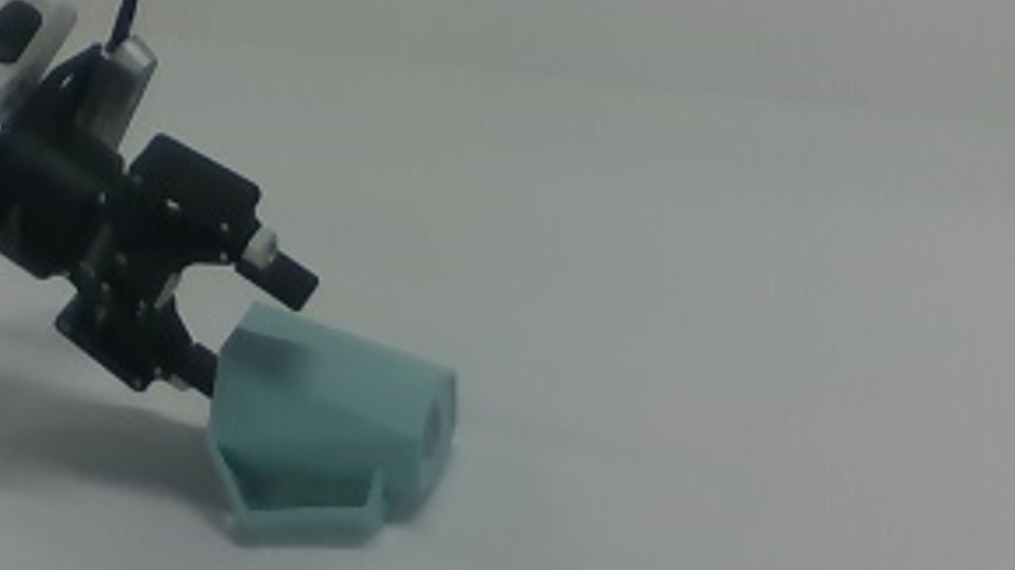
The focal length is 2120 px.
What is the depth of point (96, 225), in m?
1.022
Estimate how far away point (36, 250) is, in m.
1.013
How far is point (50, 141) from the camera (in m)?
1.016
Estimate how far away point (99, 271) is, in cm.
103.7
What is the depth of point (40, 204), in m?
1.006
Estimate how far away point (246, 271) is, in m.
0.991
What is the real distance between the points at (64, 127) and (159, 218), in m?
0.064
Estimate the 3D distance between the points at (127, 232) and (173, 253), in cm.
2.8
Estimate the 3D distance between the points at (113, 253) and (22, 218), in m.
0.047
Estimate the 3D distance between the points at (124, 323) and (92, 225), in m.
0.056
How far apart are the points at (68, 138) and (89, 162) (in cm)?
1.7
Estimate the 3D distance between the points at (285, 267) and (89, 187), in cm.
10.1
